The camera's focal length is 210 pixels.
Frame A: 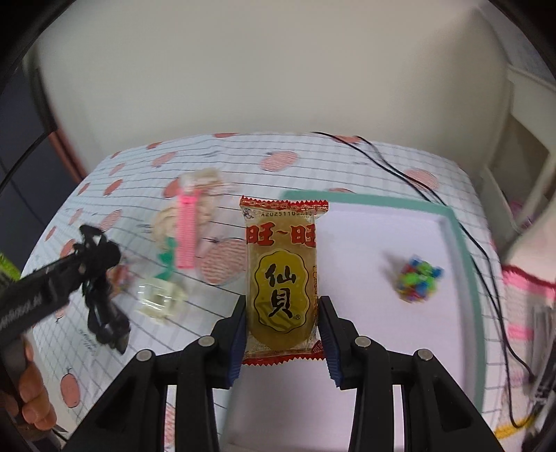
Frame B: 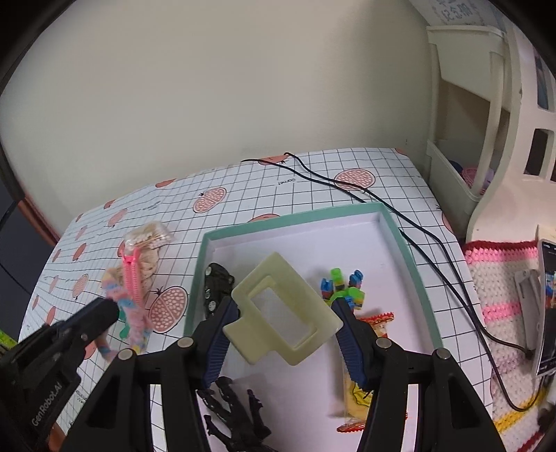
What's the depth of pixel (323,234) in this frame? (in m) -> 0.269 m
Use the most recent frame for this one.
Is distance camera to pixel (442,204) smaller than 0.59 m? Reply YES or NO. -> YES
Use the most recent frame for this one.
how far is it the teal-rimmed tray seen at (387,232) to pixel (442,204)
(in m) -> 0.220 m
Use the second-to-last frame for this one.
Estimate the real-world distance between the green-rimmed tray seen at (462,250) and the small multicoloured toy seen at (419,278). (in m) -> 0.099 m
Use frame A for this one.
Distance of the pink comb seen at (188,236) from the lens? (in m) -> 0.233 m
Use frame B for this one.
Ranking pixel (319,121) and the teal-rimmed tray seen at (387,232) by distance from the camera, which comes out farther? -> Pixel (319,121)
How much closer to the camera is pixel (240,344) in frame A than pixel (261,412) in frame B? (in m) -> 0.058 m
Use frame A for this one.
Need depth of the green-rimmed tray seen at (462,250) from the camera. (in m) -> 0.194 m
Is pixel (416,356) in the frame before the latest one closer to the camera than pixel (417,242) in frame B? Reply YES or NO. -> YES
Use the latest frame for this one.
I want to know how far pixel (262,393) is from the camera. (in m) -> 0.156 m
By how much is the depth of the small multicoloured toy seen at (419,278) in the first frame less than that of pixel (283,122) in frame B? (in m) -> 0.225 m
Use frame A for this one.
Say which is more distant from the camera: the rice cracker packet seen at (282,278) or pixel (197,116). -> Pixel (197,116)
